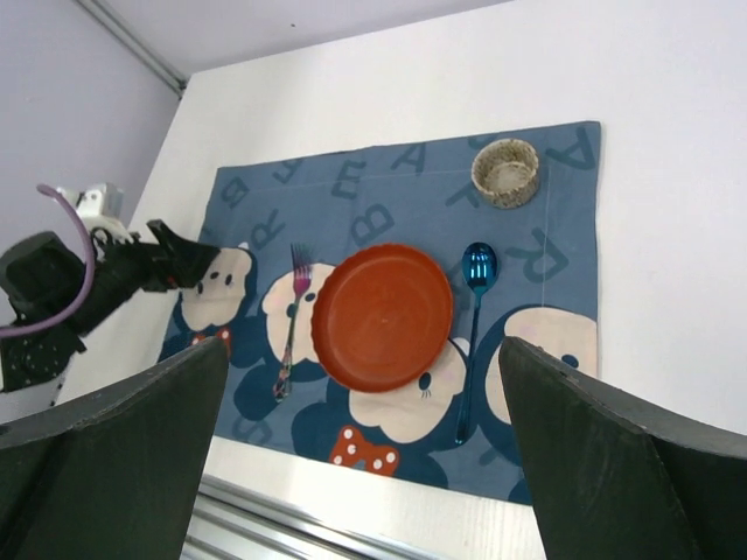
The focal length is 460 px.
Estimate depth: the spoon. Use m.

I'd estimate 0.484 m.

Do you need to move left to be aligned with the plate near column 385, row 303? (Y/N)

N.

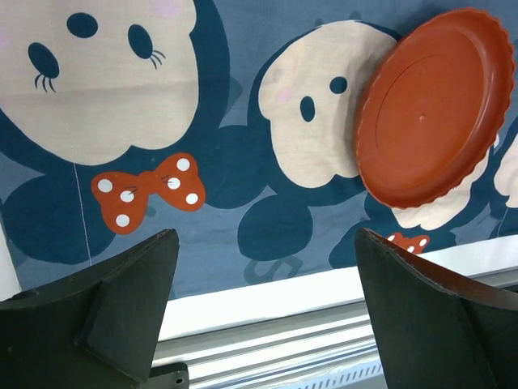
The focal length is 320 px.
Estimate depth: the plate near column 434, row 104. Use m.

I'd estimate 0.292 m.

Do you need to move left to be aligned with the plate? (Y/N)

N.

